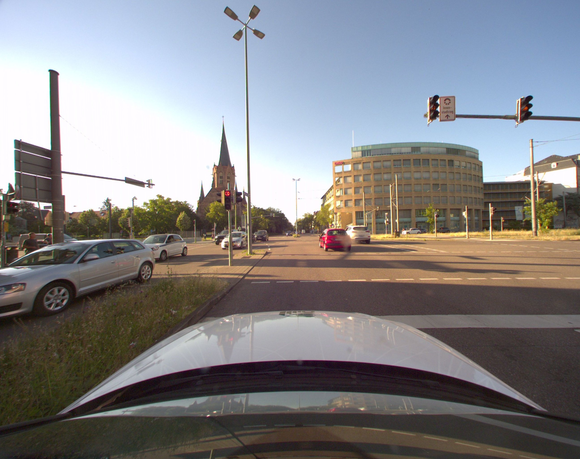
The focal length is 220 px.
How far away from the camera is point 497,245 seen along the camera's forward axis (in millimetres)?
16043

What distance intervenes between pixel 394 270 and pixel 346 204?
59043mm

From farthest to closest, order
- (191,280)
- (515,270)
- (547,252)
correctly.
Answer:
(547,252), (515,270), (191,280)

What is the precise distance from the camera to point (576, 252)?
1179 centimetres

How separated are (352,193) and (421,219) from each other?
2078 cm

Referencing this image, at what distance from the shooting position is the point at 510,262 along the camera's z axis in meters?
8.96

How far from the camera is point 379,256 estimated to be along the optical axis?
1112 centimetres

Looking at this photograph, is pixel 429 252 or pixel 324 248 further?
pixel 324 248

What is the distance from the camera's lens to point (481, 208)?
68777 millimetres

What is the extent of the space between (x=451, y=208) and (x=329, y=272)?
234 ft

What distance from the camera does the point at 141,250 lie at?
6.84 m

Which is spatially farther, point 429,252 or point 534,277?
point 429,252

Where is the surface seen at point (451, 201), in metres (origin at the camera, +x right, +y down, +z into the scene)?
(45.52, -7.64, 62.71)

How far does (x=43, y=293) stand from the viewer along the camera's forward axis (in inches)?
164

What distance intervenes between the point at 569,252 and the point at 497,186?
86.1 meters

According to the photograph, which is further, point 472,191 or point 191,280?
point 472,191

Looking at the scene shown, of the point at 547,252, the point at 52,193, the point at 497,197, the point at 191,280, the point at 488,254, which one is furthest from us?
the point at 497,197

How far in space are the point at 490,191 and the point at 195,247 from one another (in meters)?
95.9

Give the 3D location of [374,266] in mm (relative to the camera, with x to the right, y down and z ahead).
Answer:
(3115, 1466, 8378)

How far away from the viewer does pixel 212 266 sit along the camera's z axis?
9.45m

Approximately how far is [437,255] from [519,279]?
5.23 meters

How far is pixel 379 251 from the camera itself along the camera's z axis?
1329 centimetres

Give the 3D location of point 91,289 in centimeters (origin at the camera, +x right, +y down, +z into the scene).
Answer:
(-476, 142, 510)
